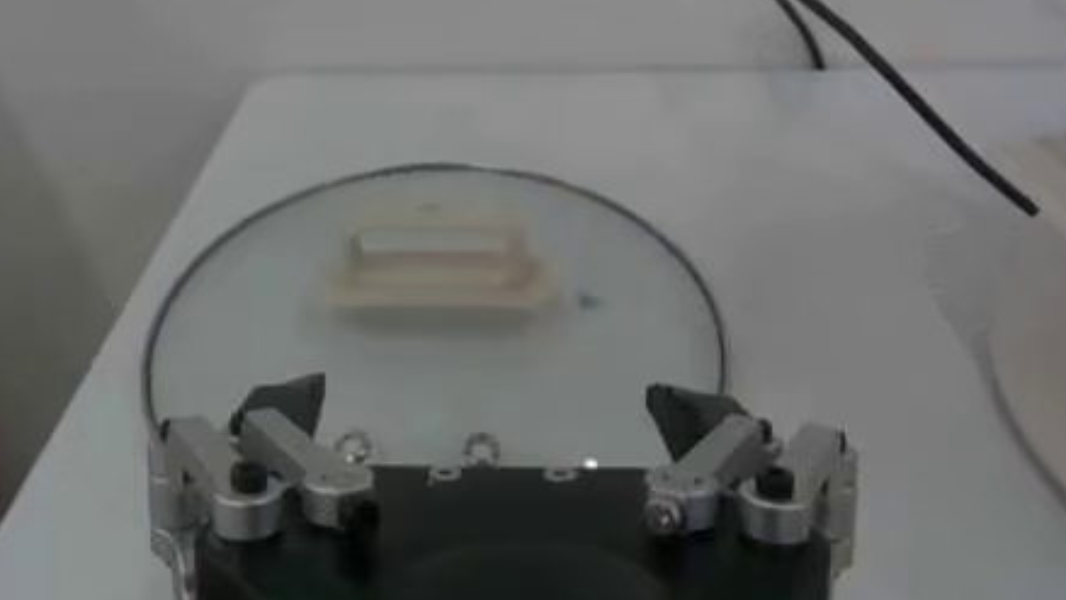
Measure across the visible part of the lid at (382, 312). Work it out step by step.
Actual size ≈ 27.9 cm
Edges: (163, 308), (719, 320)
Apparent size = √((719 − 163)² + (320 − 308)²) = 556 px
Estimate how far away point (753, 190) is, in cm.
49.0
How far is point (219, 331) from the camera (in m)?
0.391
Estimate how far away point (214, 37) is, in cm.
61.9
